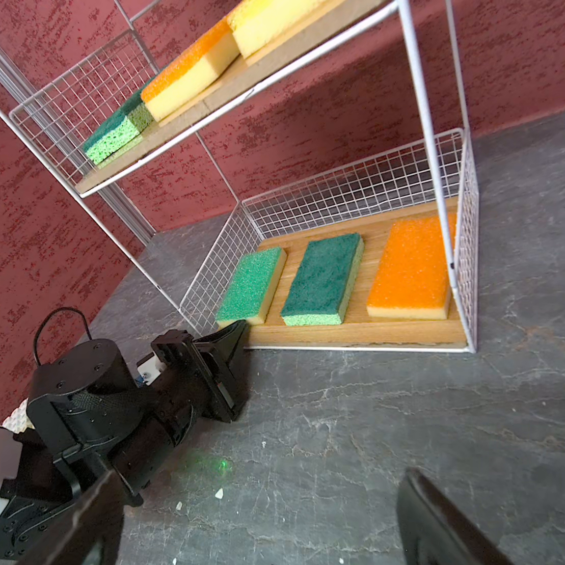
To crop the light green sponge @ (252,287) out of this picture while leaving the orange sponge @ (411,287) in, which edge, left or right, should the crop come from?

left

If the arm swaps the places of the orange sponge @ (411,287) and the light green sponge @ (252,287), which way does the orange sponge @ (411,287) travel in the image, left or right?

left

